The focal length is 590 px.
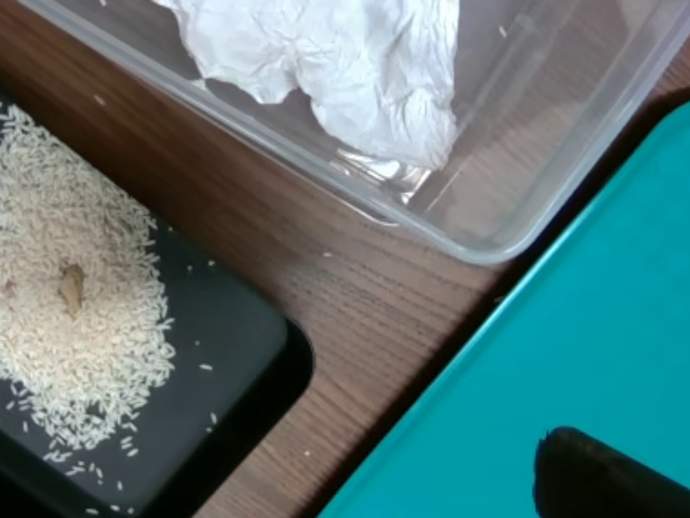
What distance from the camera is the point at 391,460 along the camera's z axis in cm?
33.0

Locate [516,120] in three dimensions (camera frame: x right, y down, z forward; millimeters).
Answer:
(83, -68, 302)

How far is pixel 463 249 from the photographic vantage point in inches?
12.18

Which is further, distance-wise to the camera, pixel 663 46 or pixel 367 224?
pixel 367 224

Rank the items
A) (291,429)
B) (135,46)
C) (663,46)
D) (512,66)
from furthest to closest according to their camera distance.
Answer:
(291,429)
(512,66)
(135,46)
(663,46)

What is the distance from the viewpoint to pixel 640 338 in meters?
0.335

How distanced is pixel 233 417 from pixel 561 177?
20.3cm

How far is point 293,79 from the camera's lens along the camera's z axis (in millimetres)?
269

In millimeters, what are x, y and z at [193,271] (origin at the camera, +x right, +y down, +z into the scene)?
(-77, 7, 293)

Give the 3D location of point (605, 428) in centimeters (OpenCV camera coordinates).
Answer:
(13.9, 9.1, 34.3)

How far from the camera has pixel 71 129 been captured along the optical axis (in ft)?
0.896

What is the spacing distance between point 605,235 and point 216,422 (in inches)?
8.80

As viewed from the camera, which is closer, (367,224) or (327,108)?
(327,108)

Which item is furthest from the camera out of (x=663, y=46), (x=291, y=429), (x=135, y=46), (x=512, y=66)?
(x=291, y=429)

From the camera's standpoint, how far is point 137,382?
0.301 m

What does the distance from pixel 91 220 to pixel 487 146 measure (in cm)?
20.0

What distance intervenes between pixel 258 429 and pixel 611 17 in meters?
0.269

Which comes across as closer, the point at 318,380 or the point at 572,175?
the point at 572,175

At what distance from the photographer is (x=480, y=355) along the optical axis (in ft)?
1.065

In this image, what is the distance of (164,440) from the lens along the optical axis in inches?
12.19

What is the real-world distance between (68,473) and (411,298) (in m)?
0.208

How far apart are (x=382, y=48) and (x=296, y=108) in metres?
0.047

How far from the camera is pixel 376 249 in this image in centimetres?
30.6
